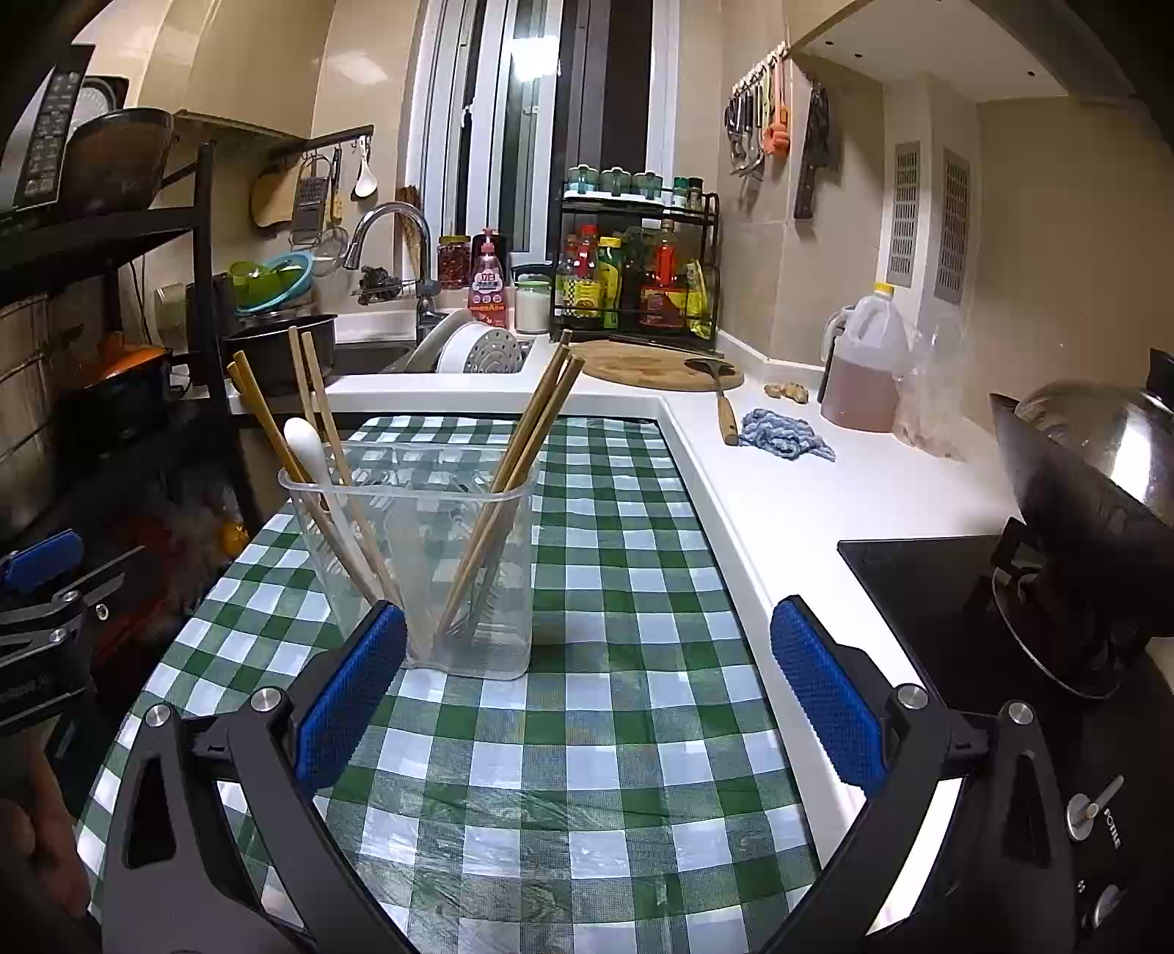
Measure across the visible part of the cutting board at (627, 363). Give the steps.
Actual size ≈ 23.7 cm
Edges: (582, 357), (710, 376)
Size in pixels = √((710 − 582)² + (376 − 357)²) = 129 px
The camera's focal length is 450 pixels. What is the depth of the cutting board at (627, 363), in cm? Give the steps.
Distance = focal length × actual size / size in pixels = 450 × 23.7 / 129 = 82.7 cm
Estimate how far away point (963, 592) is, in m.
0.284
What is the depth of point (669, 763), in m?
0.234
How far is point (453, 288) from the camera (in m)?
1.121
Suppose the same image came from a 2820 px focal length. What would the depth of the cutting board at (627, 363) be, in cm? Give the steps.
Distance = focal length × actual size / size in pixels = 2820 × 23.7 / 129 = 518.1 cm
